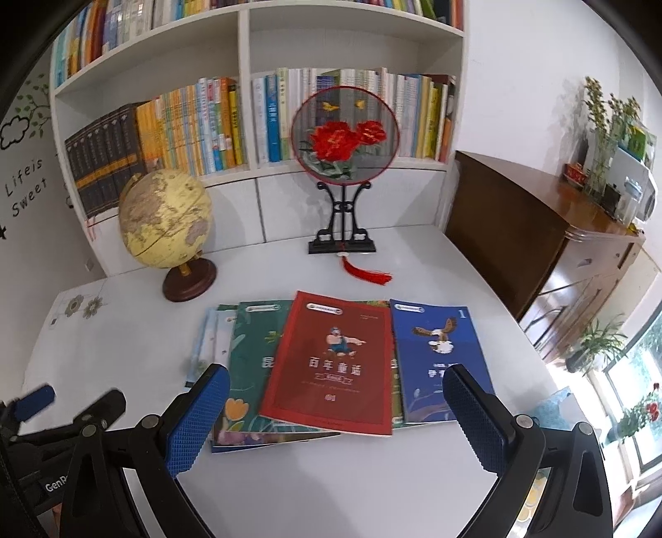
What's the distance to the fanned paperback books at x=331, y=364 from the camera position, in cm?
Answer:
Roughly 34.8 cm from the viewpoint.
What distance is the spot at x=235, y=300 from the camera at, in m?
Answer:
I'd say 0.475 m.
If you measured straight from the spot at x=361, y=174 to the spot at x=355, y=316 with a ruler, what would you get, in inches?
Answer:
I'd say 11.0 in.
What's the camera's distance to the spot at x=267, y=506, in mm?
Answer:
The camera is 225 mm from the spot at x=267, y=506.
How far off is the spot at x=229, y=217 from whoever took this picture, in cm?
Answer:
54.5 cm or so.
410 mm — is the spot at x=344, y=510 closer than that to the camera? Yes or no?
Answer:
Yes
